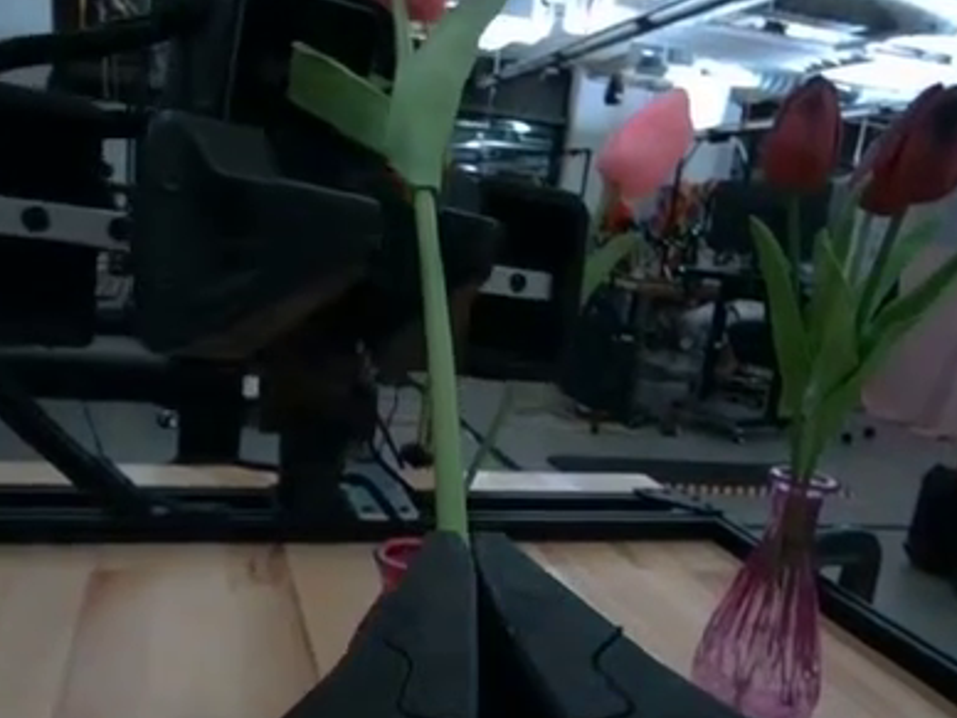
Which way, right or left, should the robot turn its wrist to bring the purple vase to the middle of the picture? Format: JSON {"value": "right"}
In a right-to-left scan of the image, is the purple vase met before or after the midpoint? Format: JSON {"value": "before"}
